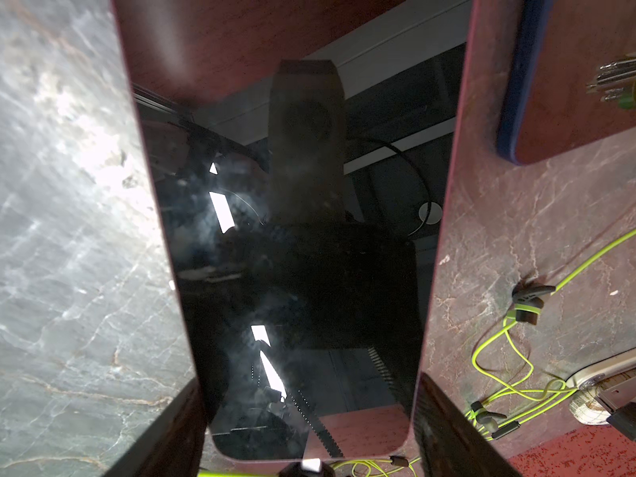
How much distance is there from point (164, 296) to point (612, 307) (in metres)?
0.325

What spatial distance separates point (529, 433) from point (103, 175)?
0.594 m

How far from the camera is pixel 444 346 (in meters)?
0.188

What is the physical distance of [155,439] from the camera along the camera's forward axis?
0.216 ft

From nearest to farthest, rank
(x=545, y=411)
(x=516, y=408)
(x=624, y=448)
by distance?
(x=516, y=408) → (x=545, y=411) → (x=624, y=448)

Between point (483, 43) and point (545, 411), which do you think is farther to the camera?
point (545, 411)

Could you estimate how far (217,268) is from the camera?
71 millimetres

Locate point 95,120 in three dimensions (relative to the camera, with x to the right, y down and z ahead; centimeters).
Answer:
(-5.7, -2.8, 6.6)

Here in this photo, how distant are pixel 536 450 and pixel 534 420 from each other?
27.0 centimetres

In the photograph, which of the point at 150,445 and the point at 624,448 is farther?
the point at 624,448

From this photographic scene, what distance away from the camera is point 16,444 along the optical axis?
4.95 inches

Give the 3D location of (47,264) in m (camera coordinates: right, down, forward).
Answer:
(-0.087, 0.008, 0.083)

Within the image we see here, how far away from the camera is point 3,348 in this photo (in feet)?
0.310

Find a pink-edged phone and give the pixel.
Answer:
(292, 255)

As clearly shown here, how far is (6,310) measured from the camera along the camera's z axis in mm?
87

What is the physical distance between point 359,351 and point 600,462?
2.486 ft

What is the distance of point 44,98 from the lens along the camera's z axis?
0.061m

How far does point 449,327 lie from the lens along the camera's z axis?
0.175 meters
